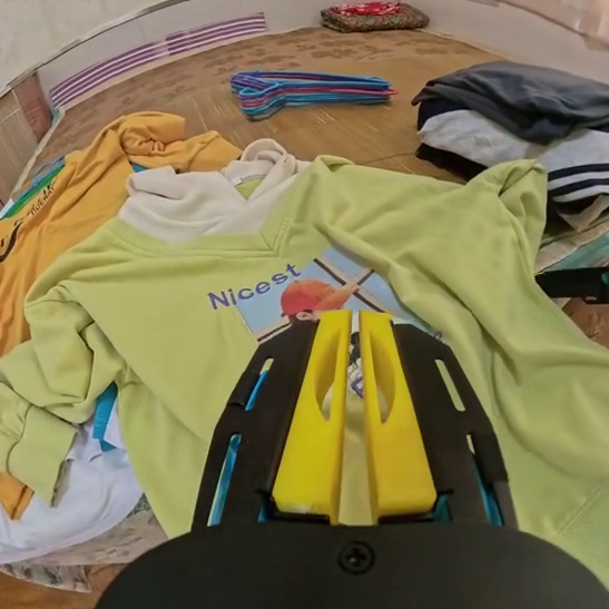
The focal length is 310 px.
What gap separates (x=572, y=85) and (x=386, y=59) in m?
0.997

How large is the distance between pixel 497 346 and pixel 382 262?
0.154m

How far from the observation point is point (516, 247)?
298 mm

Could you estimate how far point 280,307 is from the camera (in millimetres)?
353

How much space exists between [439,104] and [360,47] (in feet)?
3.699

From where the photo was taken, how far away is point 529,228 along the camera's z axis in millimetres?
317

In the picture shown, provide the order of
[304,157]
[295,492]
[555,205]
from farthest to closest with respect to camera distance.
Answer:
[304,157] > [555,205] > [295,492]

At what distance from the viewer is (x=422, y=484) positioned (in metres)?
0.059

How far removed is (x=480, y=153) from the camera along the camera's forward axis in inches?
15.99

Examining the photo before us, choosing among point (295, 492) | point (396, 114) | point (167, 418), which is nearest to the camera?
point (295, 492)

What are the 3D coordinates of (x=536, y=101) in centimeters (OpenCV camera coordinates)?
(29.3, -28.1, 29.0)

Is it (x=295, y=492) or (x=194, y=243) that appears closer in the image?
(x=295, y=492)

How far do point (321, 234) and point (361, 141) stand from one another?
0.324 m

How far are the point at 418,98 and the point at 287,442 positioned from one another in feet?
2.272

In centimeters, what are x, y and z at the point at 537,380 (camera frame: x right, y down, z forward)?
(21.6, 7.2, 23.3)

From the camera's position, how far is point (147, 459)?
0.842ft

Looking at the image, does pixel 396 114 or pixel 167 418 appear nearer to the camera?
pixel 167 418

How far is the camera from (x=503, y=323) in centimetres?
26.2

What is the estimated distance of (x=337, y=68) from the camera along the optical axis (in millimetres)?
973

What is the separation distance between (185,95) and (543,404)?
1340 mm

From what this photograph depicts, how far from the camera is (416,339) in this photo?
0.330 feet

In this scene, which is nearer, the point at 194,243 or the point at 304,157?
the point at 194,243

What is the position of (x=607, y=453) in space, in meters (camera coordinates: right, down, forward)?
(0.249, 0.129, 0.161)
